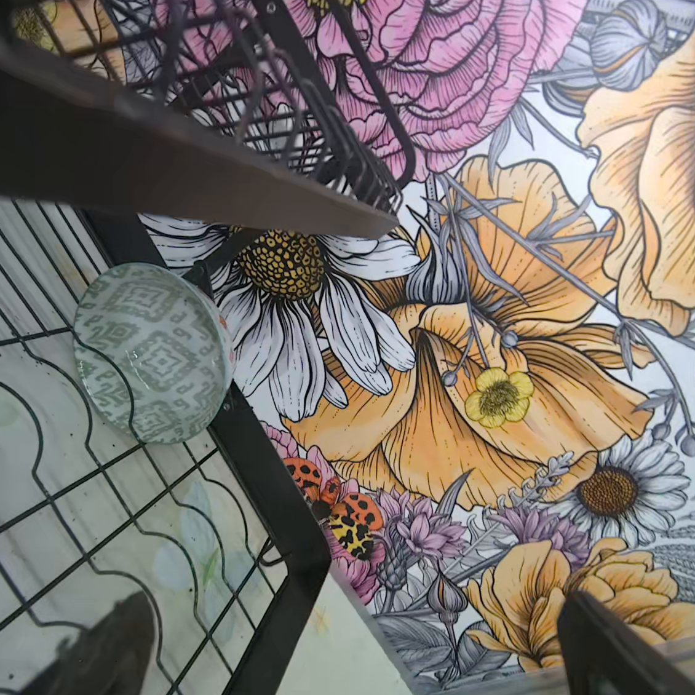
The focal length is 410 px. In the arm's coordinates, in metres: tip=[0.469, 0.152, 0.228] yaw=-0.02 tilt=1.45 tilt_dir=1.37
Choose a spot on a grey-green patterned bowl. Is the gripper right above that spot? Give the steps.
Grey-green patterned bowl: at (153, 353)
Spot straight below the gripper: below the picture
Gap right in the picture: about -0.012 m
Gap up in the picture: about 0.230 m
Picture right, in the arm's axes = (cos(yaw), sin(yaw)) = (cos(-0.02), sin(-0.02)) = (1.000, -0.020)
Picture up, in the arm's axes = (-sin(yaw), cos(yaw)) = (0.020, 1.000)
Move = gap right * picture right + gap up * picture up = -0.012 * (1.000, -0.020) + 0.230 * (0.020, 1.000) = (-0.007, 0.230) m
Goal = tip + move = (0.469, 0.152) + (-0.007, 0.230) = (0.462, 0.382) m
Length of the move = sqrt((-0.007)^2 + 0.230^2) = 0.230 m
Lined up (within 0.02 m)? 0.230 >= 0.02, so no
